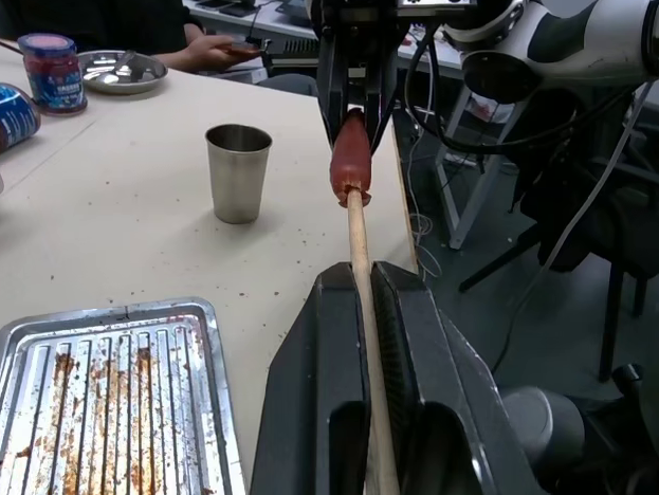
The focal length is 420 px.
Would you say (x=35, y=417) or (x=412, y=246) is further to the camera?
(x=412, y=246)

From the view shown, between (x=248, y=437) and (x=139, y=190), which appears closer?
(x=248, y=437)

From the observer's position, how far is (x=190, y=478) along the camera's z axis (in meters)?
0.226

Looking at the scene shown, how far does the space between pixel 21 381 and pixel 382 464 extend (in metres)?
0.277

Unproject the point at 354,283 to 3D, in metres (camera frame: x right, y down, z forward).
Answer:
(0.005, 0.007, 0.081)

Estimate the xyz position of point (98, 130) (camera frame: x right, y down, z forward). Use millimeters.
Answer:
(-291, -148, 524)

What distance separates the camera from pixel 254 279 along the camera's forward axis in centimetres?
36.9

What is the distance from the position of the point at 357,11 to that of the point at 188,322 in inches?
9.21

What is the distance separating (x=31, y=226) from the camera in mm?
367

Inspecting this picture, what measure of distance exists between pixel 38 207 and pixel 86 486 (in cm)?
27.9

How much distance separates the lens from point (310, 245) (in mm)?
422

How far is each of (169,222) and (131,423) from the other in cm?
21.2

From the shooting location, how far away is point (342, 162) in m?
0.152

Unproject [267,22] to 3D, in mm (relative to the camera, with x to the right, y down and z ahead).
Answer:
(-192, -694, 1279)

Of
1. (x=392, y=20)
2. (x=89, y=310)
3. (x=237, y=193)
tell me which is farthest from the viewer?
(x=237, y=193)

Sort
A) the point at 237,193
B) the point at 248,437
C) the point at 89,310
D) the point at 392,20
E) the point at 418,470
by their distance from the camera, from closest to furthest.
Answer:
the point at 418,470 < the point at 392,20 < the point at 248,437 < the point at 89,310 < the point at 237,193

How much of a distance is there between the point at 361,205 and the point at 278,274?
26.1 centimetres

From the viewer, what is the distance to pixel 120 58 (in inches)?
26.96

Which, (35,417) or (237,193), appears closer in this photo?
(35,417)

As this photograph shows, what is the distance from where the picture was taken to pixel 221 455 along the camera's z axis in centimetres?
23.8

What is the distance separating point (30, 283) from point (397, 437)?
34.6 centimetres

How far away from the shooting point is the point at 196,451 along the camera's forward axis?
238 mm

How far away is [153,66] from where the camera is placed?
27.80 inches
